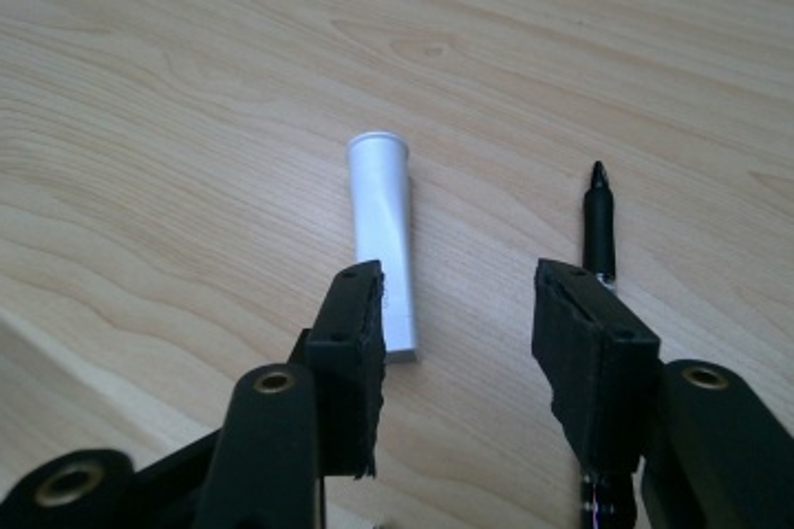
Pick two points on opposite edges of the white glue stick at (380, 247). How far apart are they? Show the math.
Actual size ≈ 1.9 cm
Opposite edges: (355, 249), (408, 246)
Size in pixels = √((408 − 355)² + (249 − 246)²) = 53 px
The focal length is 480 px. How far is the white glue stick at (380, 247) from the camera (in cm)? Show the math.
Depth = focal length × actual size ÷ size in pixels = 480 × 1.9 ÷ 53 = 17.2 cm
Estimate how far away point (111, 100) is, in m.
0.25
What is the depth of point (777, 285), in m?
0.18
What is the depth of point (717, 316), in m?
0.17
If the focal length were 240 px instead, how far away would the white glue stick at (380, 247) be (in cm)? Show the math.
Depth = focal length × actual size ÷ size in pixels = 240 × 1.9 ÷ 53 = 8.6 cm
